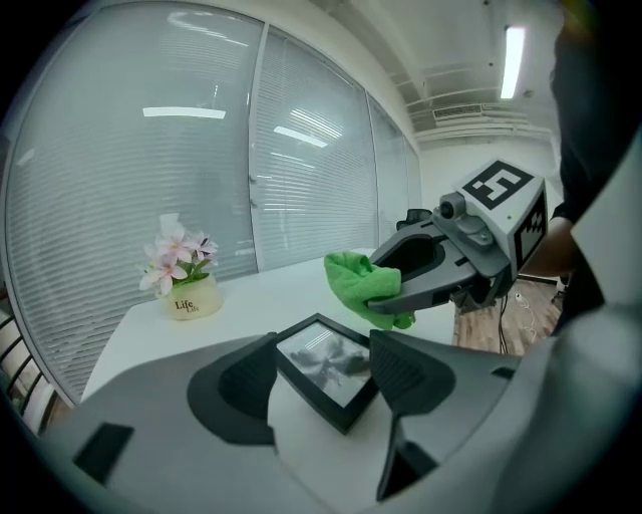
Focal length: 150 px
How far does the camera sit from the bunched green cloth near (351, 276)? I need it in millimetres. 126
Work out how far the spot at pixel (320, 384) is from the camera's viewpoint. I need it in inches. 4.9
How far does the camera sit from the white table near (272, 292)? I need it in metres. 0.379
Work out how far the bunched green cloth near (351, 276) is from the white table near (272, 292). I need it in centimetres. 30.5
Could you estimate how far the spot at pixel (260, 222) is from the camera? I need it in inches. 22.4
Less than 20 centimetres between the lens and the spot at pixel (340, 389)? Yes.
